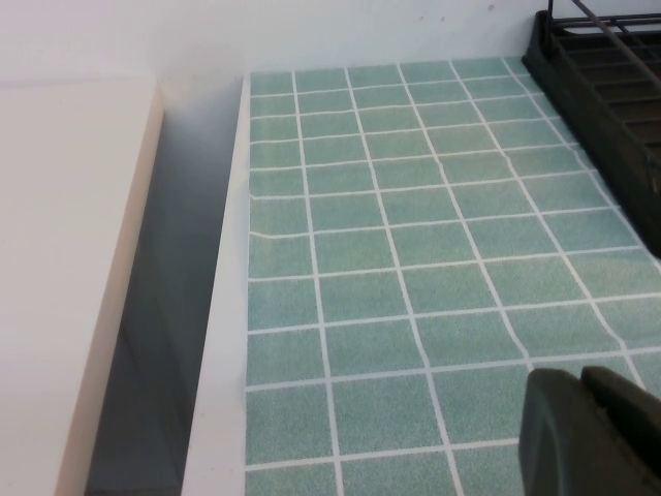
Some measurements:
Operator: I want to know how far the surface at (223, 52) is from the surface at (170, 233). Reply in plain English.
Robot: The distance is about 21.0 centimeters.
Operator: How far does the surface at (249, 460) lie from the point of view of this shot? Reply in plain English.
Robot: Somewhere near 28.1 centimeters.
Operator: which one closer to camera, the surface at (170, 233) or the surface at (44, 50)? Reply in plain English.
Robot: Looks like the surface at (44, 50).
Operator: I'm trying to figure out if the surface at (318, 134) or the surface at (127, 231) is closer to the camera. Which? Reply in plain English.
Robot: The surface at (127, 231), it seems.
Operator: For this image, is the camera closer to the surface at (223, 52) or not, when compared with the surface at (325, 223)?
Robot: no
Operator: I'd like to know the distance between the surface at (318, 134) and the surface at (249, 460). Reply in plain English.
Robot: That's roughly 29.8 centimeters.
